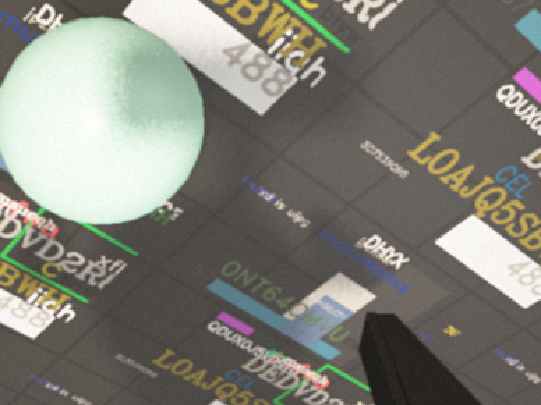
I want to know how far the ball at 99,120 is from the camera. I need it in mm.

Estimated at 180mm.

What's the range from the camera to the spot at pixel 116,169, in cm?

The spot at pixel 116,169 sits about 18.5cm away.

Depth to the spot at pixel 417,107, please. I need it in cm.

Roughly 26.2cm.

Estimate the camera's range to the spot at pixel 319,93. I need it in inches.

Approximately 10.0in.

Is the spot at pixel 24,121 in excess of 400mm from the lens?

No

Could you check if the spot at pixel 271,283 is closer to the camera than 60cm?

Yes

